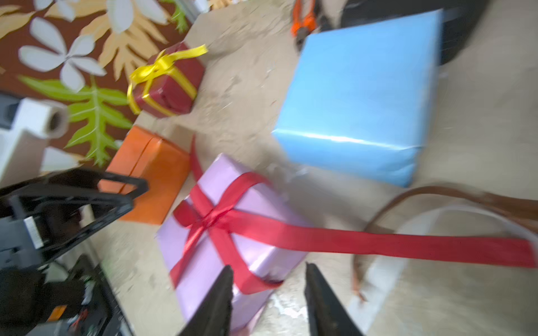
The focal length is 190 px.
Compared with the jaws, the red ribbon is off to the left.
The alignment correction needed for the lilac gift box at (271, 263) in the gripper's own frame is 0.3 cm to the right and 5.8 cm down.
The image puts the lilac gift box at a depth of 16.8 cm.
